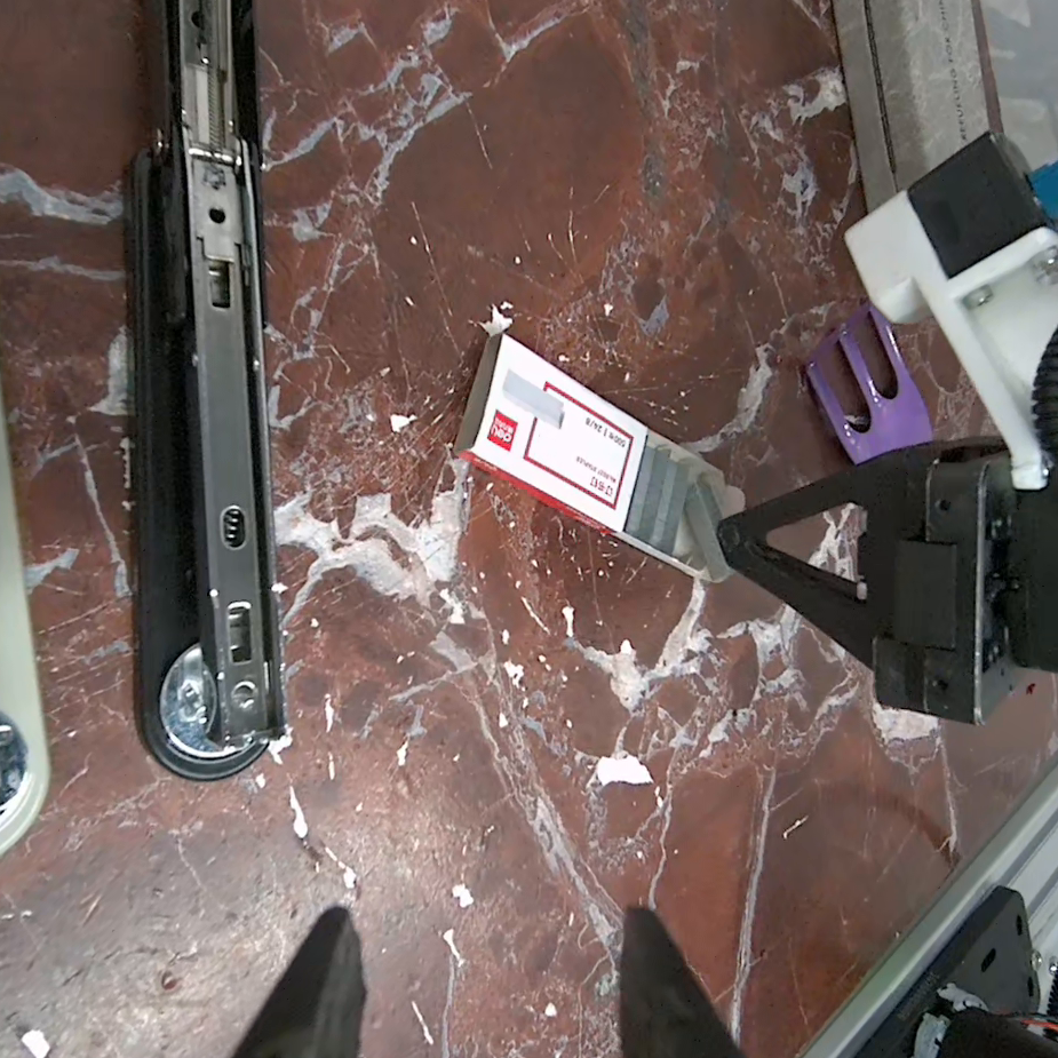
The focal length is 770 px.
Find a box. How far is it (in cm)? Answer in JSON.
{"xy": [547, 434], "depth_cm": 25.9}
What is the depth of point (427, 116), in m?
0.25
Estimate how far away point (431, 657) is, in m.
0.24
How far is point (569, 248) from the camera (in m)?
0.28
